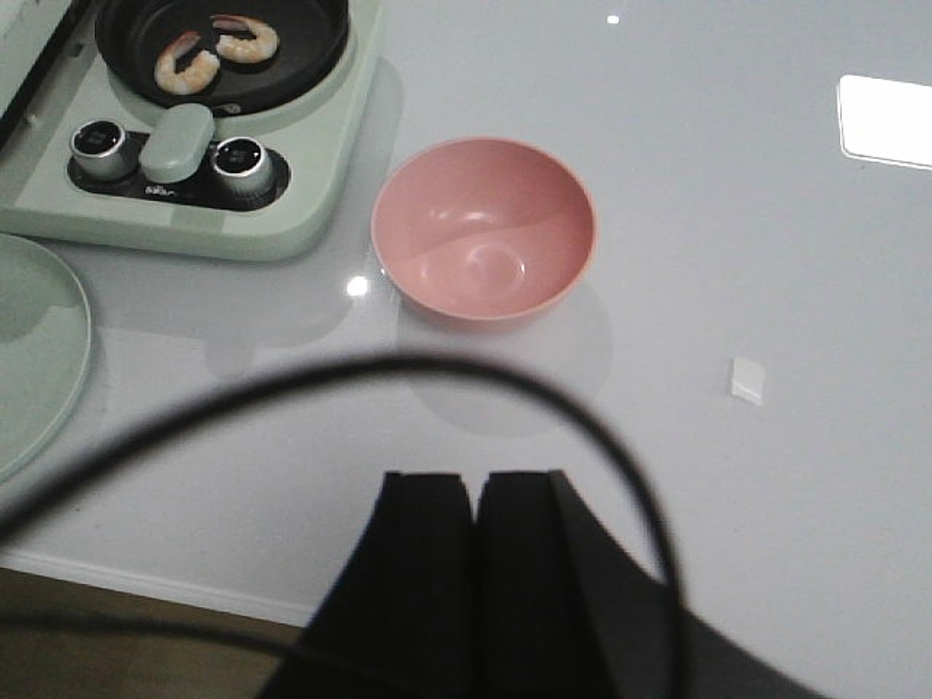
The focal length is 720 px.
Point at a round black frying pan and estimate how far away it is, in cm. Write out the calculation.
Position in the image: (137, 29)
Edges: (104, 57), (338, 57)
Size in the image = 338 - 104 = 234 px
Real size: about 15.0 cm
Depth = focal length * real size / size in the image = 720 * 15.0 / 234 = 46.2 cm
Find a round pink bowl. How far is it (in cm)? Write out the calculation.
Position in the image: (484, 224)
Edges: (372, 228), (594, 228)
Size in the image = 594 - 372 = 222 px
Real size: about 13.3 cm
Depth = focal length * real size / size in the image = 720 * 13.3 / 222 = 43.1 cm
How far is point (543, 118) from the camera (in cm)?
54.3
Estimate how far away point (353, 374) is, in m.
0.441
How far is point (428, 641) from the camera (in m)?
0.073
